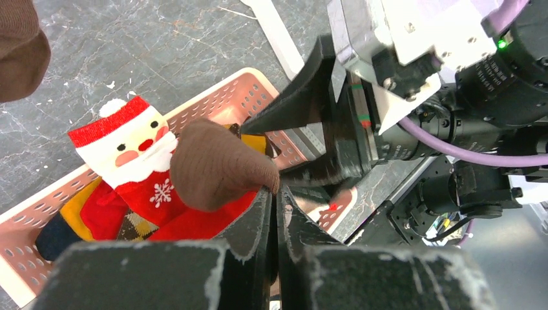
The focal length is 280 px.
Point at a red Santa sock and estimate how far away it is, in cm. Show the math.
Pixel: (126, 143)
Edges: (100, 108), (180, 213)
Apparent size = sqrt((180 - 100)^2 + (213 - 108)^2) = 132 px
Actual size ≈ 11.6 cm
Depth = focal length * actual size / apparent size = 280 * 11.6 / 132 = 24.6 cm
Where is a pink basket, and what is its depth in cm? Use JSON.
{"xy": [240, 96], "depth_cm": 37.4}
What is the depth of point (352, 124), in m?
0.171
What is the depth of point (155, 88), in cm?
36.7
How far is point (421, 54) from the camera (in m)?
0.118
